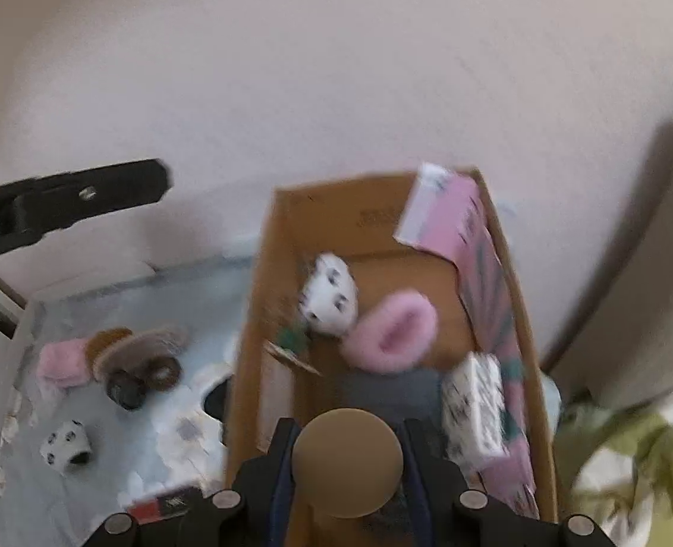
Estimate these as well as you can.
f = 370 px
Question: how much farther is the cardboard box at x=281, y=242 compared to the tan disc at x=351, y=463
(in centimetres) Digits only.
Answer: 20.4

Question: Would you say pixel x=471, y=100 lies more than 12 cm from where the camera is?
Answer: yes

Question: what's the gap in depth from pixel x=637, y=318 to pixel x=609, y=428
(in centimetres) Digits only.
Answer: 8.3

